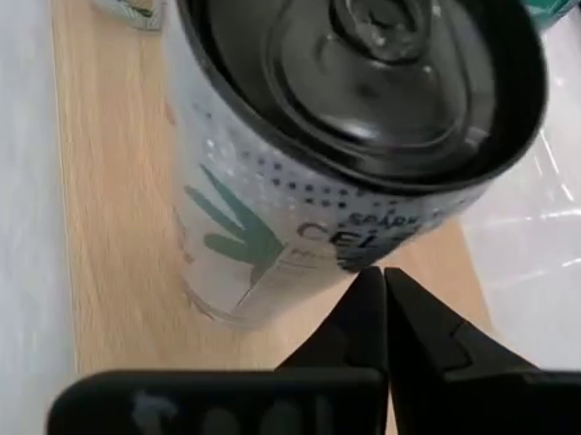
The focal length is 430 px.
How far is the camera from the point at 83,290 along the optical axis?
18.3cm

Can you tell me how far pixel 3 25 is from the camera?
0.864ft

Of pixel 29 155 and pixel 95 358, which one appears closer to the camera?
pixel 95 358

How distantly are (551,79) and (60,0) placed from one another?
1.315 ft

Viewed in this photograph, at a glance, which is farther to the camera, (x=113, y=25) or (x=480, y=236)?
(x=480, y=236)

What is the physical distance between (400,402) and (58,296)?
7.70 inches

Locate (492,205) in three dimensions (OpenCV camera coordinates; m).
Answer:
(0.156, -0.010, 0.311)

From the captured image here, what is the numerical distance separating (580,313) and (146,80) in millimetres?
334

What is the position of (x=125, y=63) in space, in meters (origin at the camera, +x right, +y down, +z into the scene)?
(-0.081, -0.077, 0.221)

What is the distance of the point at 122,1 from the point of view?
20.8 cm

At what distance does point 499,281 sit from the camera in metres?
0.29

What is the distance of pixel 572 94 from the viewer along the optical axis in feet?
1.25

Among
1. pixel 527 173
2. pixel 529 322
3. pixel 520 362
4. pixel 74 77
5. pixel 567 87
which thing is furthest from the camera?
pixel 567 87

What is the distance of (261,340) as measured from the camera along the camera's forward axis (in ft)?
0.63

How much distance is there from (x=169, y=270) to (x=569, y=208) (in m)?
0.32

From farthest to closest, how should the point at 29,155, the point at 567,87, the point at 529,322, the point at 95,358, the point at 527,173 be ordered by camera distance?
the point at 567,87 > the point at 527,173 > the point at 529,322 > the point at 29,155 > the point at 95,358

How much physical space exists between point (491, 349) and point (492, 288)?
0.832 feet

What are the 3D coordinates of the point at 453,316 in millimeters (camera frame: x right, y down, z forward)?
(29, 18, 73)

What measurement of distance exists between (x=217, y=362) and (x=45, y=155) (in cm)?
15.0

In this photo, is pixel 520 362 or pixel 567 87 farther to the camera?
pixel 567 87

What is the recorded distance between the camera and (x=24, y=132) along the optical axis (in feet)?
0.81

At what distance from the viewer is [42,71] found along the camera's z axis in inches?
10.21

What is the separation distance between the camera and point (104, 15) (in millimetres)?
226
